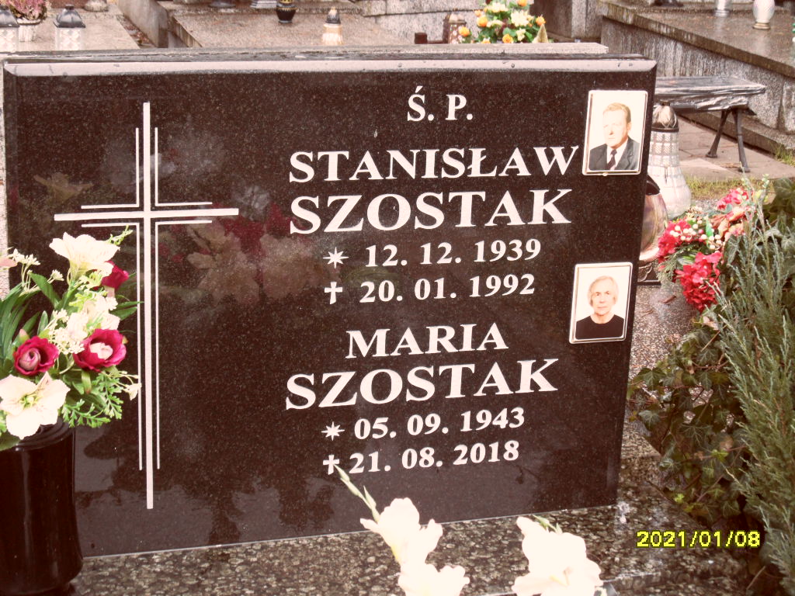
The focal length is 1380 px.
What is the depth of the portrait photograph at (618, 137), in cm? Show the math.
Edge pixels: (615, 90), (615, 173)
Physical span ≈ 11.6 cm
Apparent span = 173 − 90 = 83 px
Depth = focal length × physical span ÷ apparent span = 1380 × 11.6 ÷ 83 = 192.9 cm
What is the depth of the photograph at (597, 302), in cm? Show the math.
Edge pixels: (600, 263), (600, 342)
Physical span ≈ 11.3 cm
Apparent span = 342 − 263 = 79 px
Depth = focal length × physical span ÷ apparent span = 1380 × 11.3 ÷ 79 = 197.4 cm
